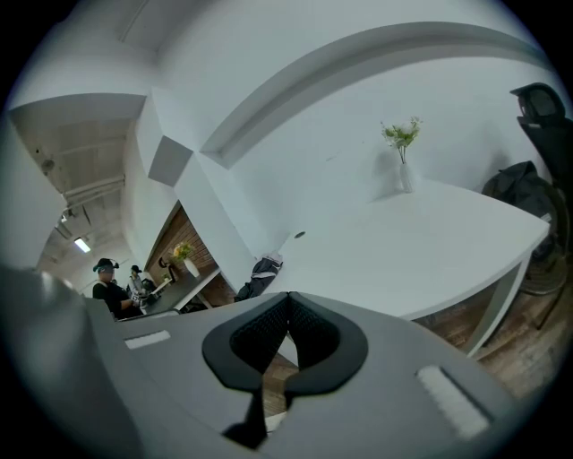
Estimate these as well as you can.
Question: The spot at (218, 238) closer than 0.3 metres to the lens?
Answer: no

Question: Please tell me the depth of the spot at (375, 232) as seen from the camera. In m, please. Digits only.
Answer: 0.376

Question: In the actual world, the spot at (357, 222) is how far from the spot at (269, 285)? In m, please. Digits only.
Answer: 0.404

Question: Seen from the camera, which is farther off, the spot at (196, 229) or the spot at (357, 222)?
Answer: spot at (196, 229)

